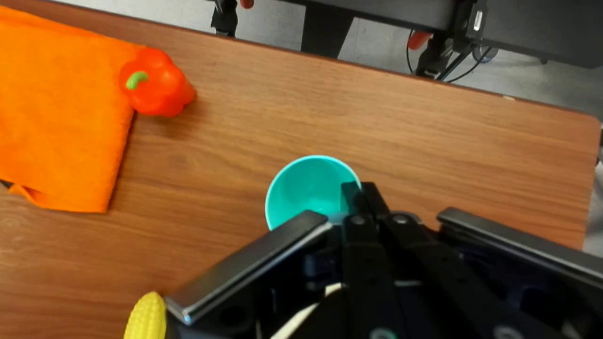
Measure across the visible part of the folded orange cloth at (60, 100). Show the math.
True span ≈ 16.3 cm
Opposite edges: (46, 207), (71, 27)
Span in the image = √((71 - 46)² + (207 - 27)²) = 182 px
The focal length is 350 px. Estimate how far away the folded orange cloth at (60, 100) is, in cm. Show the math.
Depth = focal length × true span / span in the image = 350 × 16.3 / 182 = 31.3 cm
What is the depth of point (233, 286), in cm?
9.4
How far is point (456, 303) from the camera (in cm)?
8.2
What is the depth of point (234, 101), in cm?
32.7
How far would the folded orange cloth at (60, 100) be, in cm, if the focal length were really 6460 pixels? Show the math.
Depth = focal length × true span / span in the image = 6460 × 16.3 / 182 = 578.6 cm
